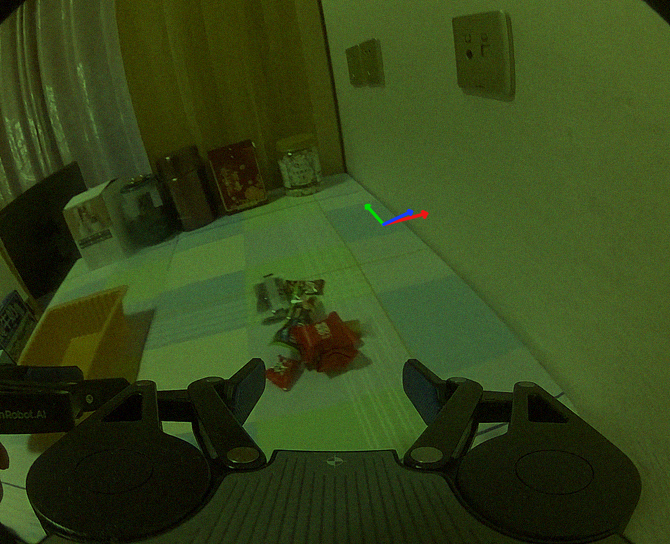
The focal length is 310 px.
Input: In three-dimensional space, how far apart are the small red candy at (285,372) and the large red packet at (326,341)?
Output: 54 millimetres
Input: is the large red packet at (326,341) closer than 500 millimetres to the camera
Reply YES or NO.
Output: YES
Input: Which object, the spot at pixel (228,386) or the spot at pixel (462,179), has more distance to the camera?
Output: the spot at pixel (462,179)
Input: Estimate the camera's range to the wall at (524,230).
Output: 267 millimetres
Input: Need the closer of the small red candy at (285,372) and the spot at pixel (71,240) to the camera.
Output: the small red candy at (285,372)
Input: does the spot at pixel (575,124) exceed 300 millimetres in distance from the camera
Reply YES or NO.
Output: NO
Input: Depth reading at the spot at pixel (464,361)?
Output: 306 millimetres
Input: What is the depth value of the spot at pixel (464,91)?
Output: 270 millimetres
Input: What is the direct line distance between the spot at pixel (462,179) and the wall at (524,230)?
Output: 113 millimetres
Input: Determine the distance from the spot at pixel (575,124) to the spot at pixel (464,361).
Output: 253 millimetres
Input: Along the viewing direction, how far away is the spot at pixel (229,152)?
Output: 630 millimetres
